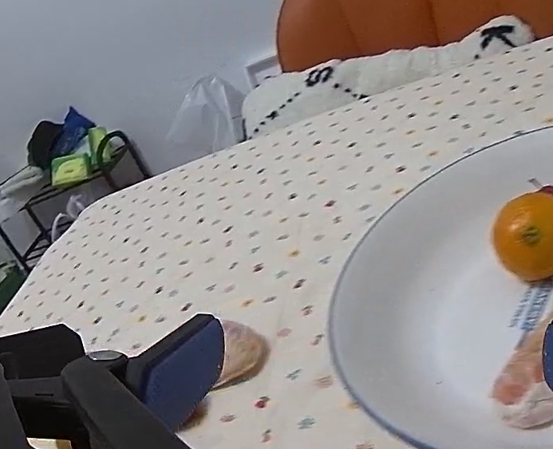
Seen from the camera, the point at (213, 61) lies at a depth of 188.3 centimetres.
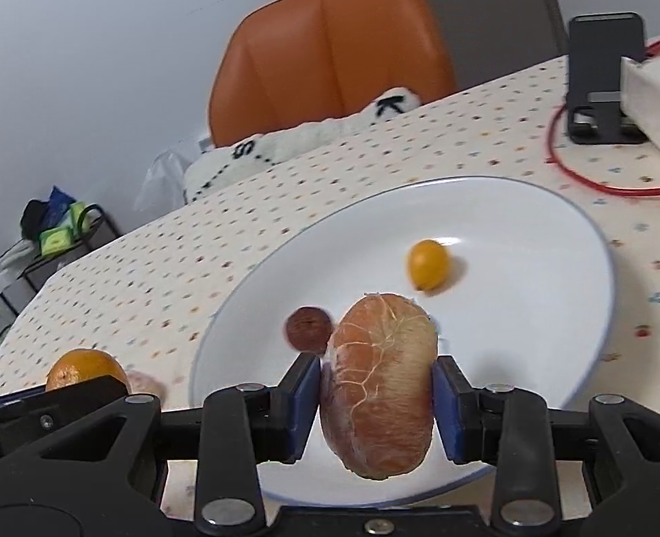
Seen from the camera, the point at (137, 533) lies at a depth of 5.2 centimetres.
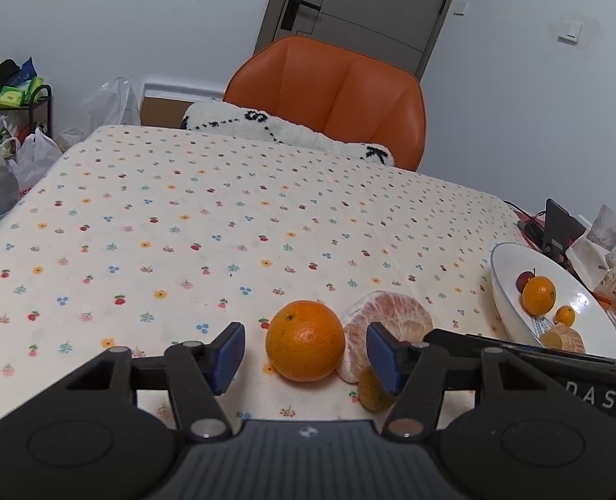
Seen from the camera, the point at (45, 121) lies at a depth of 123.6 centimetres.
